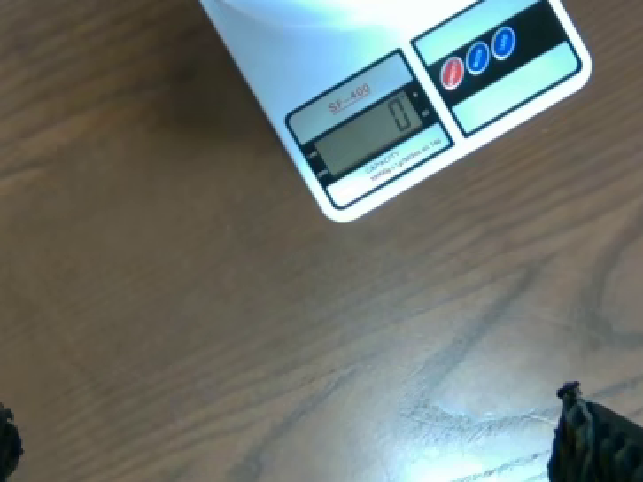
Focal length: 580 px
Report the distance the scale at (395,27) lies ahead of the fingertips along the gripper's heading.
8.9 inches
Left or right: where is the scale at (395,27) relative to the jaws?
right
